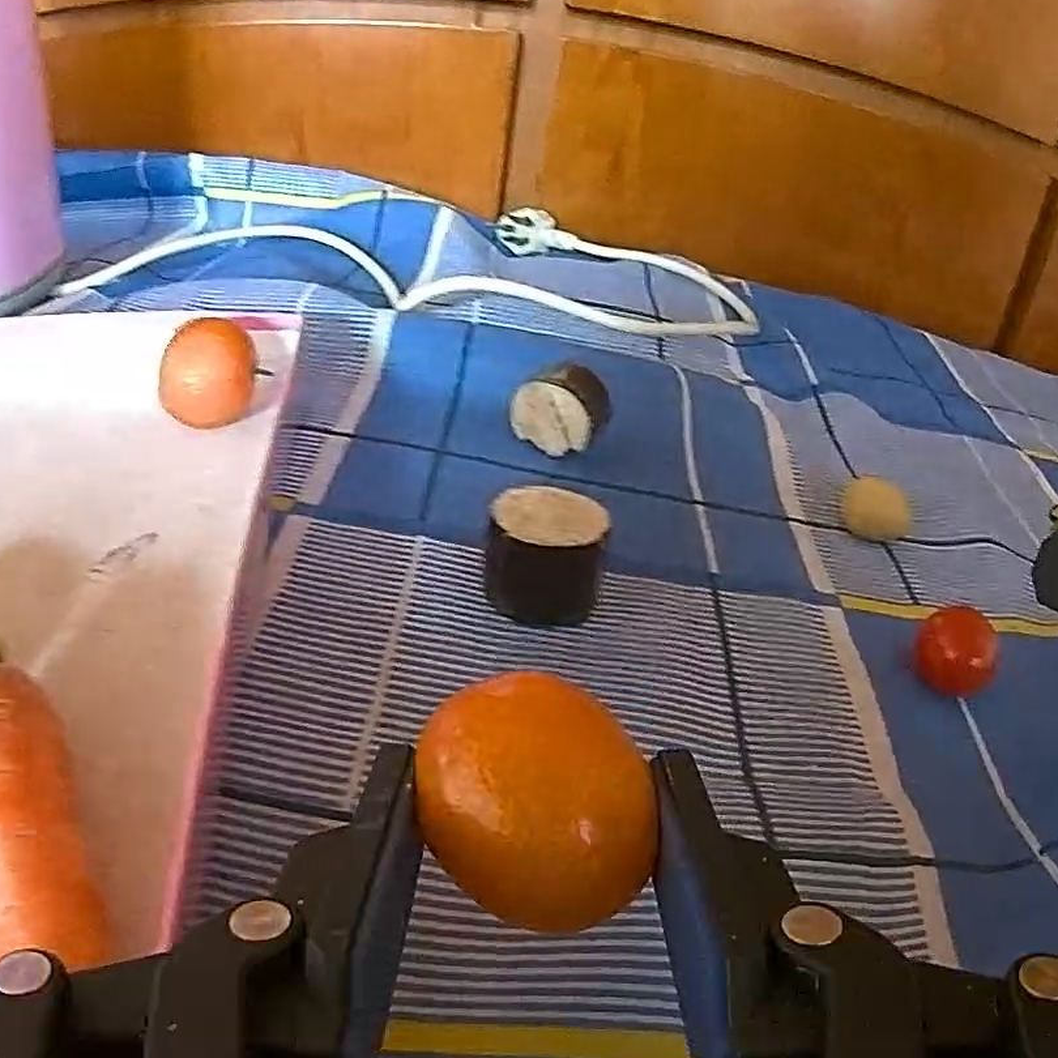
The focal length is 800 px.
- From the camera's view, which of the two is not the rightmost: the orange at (534, 793) or the carrot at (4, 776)?
a: the carrot
b: the orange
- a
- If a finger tracing straight across the picture must touch the orange at (534, 793) before the carrot, does it start from the right or left?
a: right
b: left
- a
